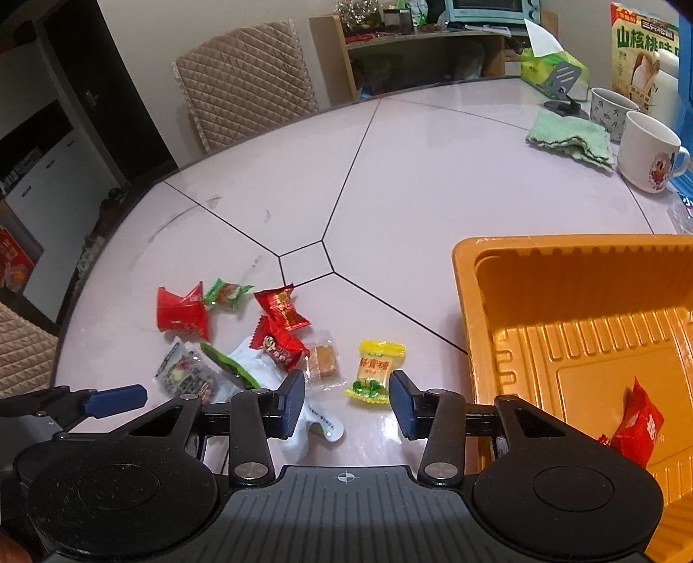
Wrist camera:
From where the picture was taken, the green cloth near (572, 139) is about 30 centimetres away.
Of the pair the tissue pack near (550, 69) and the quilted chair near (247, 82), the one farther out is the quilted chair.
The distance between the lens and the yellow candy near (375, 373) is 20 centimetres.
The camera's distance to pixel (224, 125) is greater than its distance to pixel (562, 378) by 78 centimetres.
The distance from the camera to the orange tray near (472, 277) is 17 centimetres.
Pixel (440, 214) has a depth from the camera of 30 centimetres.
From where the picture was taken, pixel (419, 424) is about 10 centimetres away.
